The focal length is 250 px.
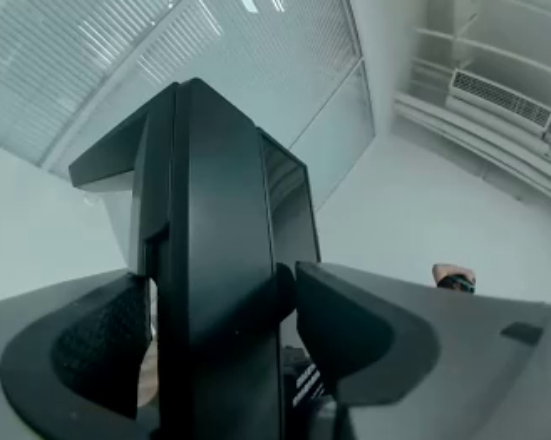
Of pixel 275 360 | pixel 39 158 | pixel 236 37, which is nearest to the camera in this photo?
pixel 275 360

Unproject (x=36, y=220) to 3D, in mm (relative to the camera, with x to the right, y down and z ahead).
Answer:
(-636, 44, 511)

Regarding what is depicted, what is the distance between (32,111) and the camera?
51.2 cm

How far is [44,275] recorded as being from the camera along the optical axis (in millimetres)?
456

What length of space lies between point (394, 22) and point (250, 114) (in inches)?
63.44

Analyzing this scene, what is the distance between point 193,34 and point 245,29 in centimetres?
26.0

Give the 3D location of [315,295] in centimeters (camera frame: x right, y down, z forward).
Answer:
(1.7, 3.2, 11.3)

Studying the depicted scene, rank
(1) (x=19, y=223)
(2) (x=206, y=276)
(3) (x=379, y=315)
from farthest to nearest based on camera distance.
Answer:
(1) (x=19, y=223), (2) (x=206, y=276), (3) (x=379, y=315)

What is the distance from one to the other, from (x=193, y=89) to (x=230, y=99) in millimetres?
1086

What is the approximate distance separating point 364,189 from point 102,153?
2.718 m

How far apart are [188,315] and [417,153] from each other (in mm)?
3122

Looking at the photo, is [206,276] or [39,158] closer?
[206,276]

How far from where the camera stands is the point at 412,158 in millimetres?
2663

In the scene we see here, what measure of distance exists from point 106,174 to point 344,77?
1.859 meters

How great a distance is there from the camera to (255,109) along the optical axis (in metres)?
1.206

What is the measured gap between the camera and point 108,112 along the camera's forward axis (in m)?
0.704

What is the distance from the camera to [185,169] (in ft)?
0.314

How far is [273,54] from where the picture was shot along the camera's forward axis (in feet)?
3.471

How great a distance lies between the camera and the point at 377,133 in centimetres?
261.3

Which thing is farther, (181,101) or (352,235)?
(352,235)

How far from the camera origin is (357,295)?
9.1cm

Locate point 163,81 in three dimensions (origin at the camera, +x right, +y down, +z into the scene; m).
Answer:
(-0.409, -0.507, 0.773)
